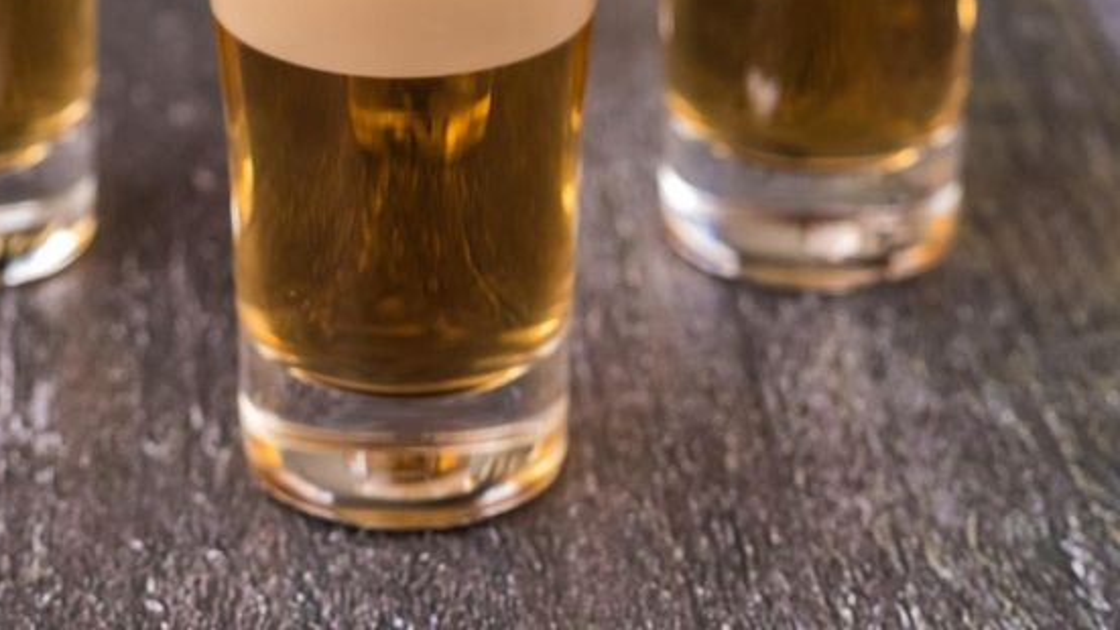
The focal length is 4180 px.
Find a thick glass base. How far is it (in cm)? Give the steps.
Location: (405, 446)
Edges: (242, 437), (568, 442)
Apparent size = √((568 - 242)² + (442 - 437)²) = 326 px
Real size ≈ 3.3 cm
Distance from the camera = focal length · real size / apparent size = 4180 · 3.3 / 326 = 42.3 cm
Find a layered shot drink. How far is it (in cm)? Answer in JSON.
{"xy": [405, 45], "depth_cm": 40.6}
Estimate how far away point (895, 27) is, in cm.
46.1
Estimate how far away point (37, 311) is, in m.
0.463
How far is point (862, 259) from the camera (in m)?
0.469
